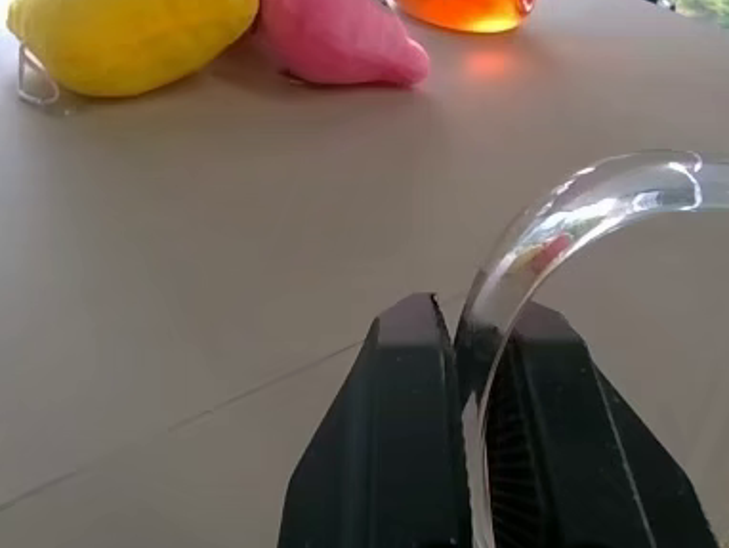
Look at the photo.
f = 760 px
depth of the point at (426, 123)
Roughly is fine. approx. 34 centimeters
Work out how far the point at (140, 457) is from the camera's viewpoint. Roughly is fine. approx. 17 centimeters
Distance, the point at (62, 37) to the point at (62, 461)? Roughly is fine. approx. 19 centimeters
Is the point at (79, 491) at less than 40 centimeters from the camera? yes
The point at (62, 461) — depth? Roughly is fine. approx. 16 centimeters
